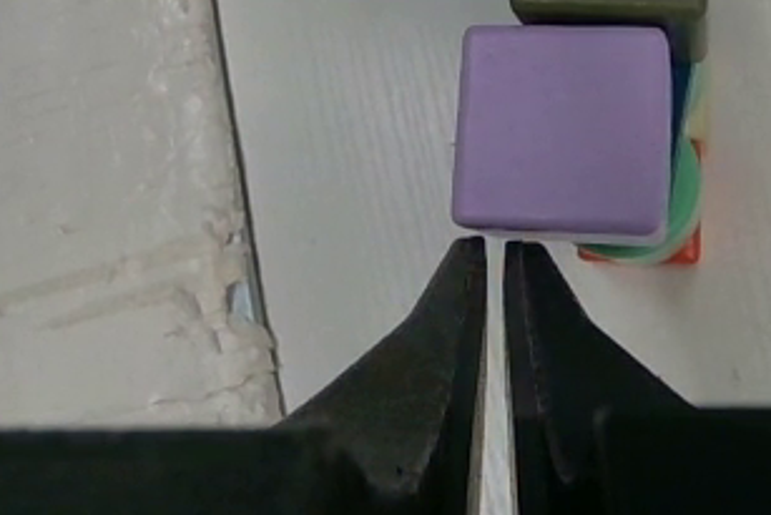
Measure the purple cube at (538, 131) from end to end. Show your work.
Actual size ~ 3.0 cm
Endpoints: (458, 128), (671, 137)
Size in the image = sqrt((671 - 458)**2 + (137 - 128)**2) = 213 px
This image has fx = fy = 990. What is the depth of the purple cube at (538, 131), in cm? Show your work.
Depth = focal length * actual size / size in the image = 990 * 3.0 / 213 = 13.9 cm
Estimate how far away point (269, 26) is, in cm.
29.6
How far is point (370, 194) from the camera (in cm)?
28.1
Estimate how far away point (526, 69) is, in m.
0.14
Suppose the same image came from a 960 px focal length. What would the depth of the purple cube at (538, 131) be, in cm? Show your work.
Depth = focal length * actual size / size in the image = 960 * 3.0 / 213 = 13.5 cm
